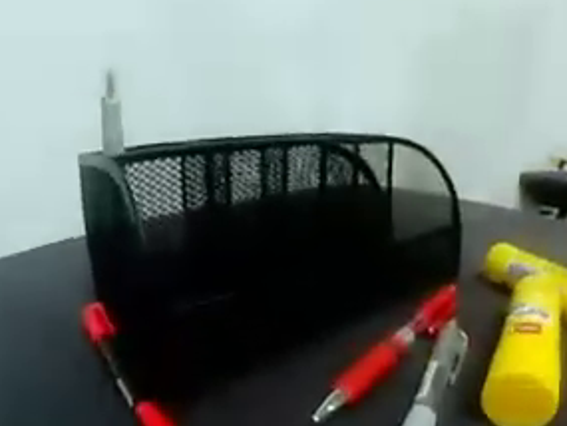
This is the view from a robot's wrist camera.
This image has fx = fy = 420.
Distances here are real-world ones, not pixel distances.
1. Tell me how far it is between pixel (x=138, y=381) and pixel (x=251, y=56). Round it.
52cm
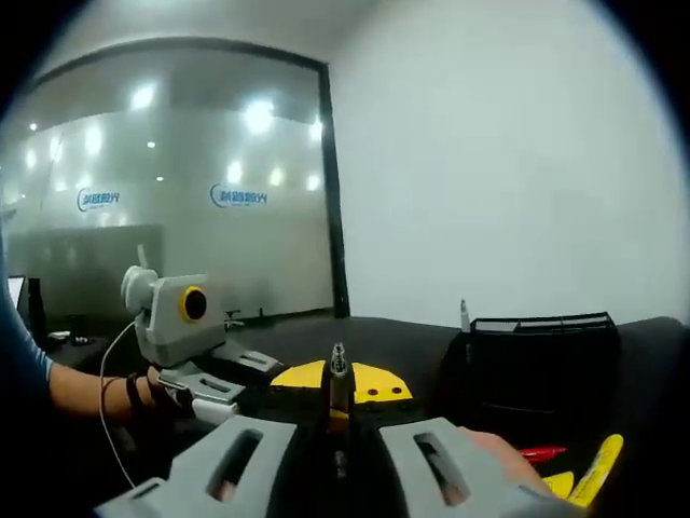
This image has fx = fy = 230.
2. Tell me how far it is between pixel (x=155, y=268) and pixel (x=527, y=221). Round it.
116cm
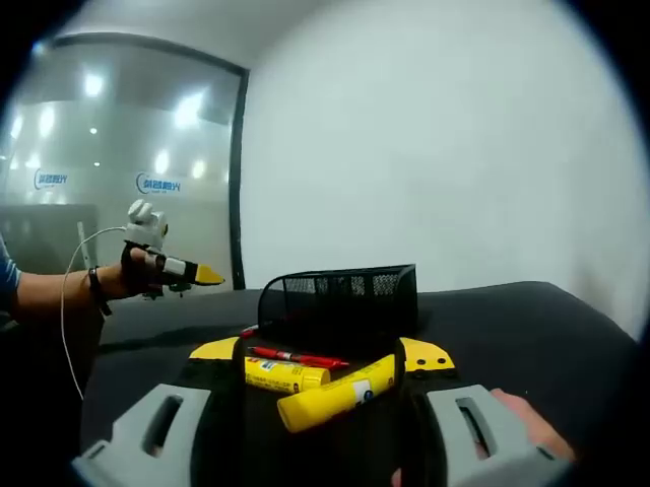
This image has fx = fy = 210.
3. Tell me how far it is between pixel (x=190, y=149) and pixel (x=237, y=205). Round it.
42cm
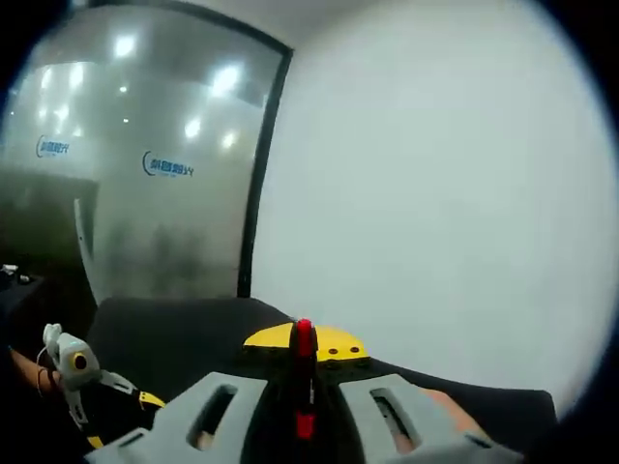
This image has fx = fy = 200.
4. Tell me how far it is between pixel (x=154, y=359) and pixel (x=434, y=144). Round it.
83cm
